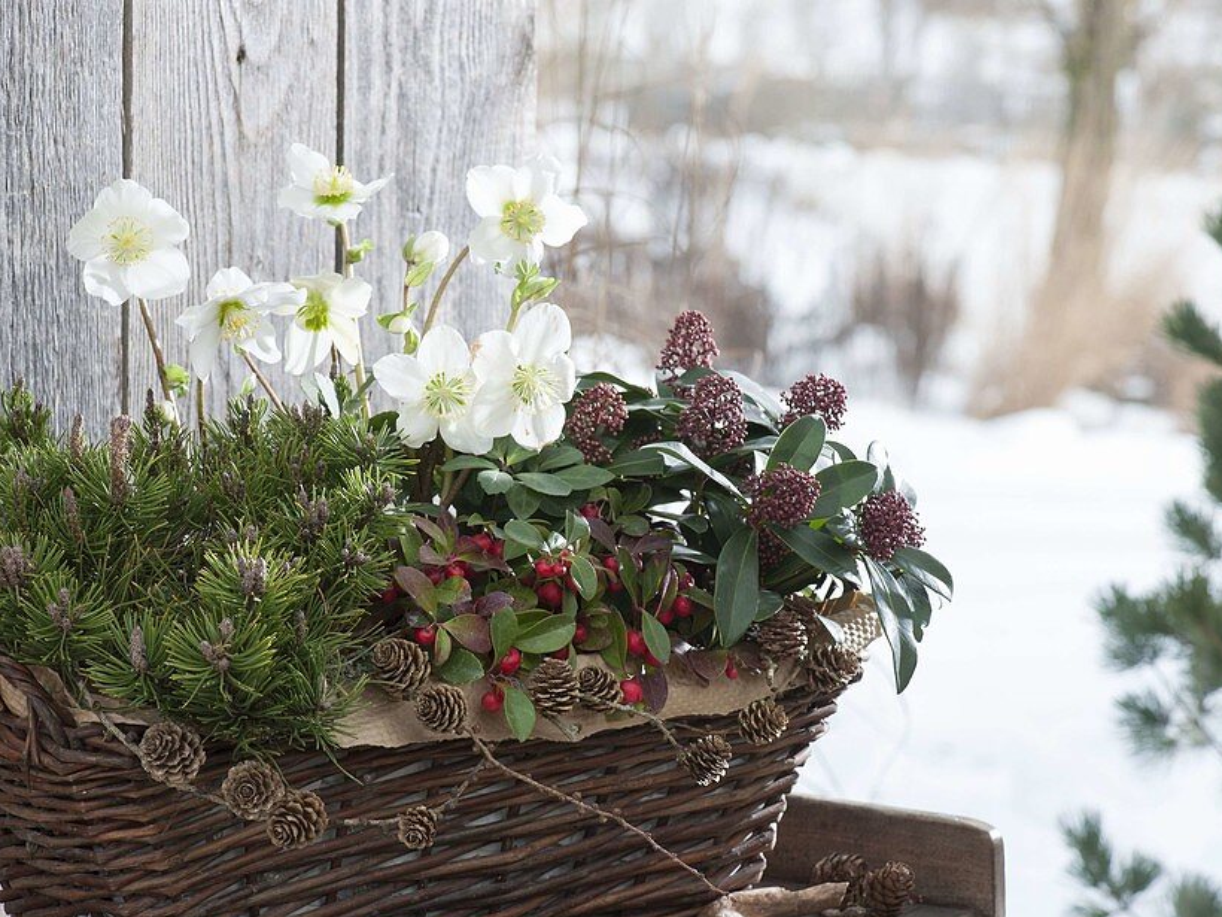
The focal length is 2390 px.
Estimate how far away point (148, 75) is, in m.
1.44
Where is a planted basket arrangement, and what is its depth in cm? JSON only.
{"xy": [383, 631], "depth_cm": 117.7}
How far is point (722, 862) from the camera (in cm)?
131.5
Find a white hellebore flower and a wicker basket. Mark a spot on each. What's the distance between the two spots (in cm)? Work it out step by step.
White hellebore flower: at (526, 377), depth ≈ 119.2 cm
Wicker basket: at (336, 893), depth ≈ 117.7 cm
Gap across the image ≈ 27.1 cm
Depth gap = 119.2 - 117.7 = 1.5 cm
Straight-line distance = √(gap across the image² + depth gap²) = √(27.1² + 1.5²) = 27.1 cm
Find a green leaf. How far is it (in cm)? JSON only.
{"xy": [738, 586], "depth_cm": 122.1}
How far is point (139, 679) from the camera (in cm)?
107.7
